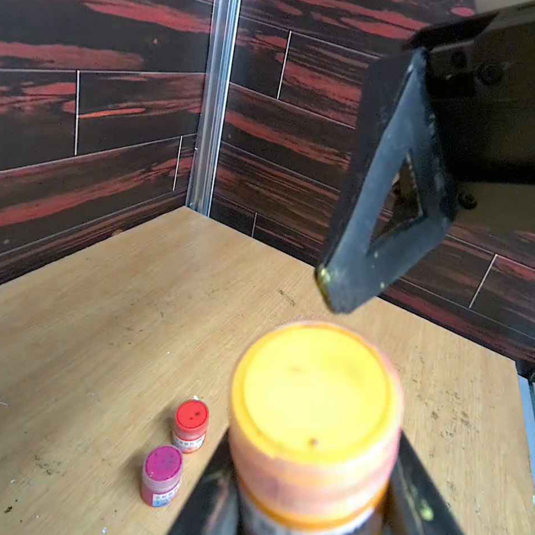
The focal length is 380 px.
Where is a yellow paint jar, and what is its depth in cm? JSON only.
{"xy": [316, 387], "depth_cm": 6.9}
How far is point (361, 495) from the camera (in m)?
0.064
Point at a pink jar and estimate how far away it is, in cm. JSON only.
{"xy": [162, 470], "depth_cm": 32.1}
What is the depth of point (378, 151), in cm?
11.9
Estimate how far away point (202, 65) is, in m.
0.702
